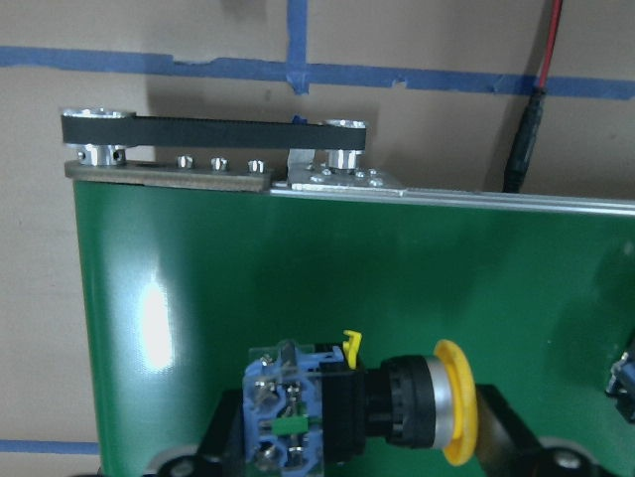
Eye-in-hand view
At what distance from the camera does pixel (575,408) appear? 21.2cm or so.
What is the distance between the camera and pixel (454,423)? I'd estimate 13.9cm.
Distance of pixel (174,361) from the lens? 19.9cm.
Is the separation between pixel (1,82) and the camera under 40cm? Yes
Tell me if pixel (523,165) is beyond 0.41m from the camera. No
